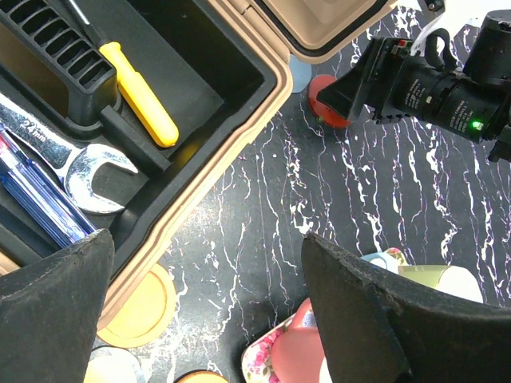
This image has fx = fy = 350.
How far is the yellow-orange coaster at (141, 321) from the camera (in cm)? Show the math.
Physical size ≈ 8.1 cm
Edges: (118, 346), (172, 282)
Apparent size = √((172 − 118)² + (346 − 282)²) = 84 px
Distance = focal length × physical size ÷ apparent size = 350 × 8.1 ÷ 84 = 33.8 cm
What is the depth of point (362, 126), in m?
0.530
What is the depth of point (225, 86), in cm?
27.3
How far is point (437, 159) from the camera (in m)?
0.592
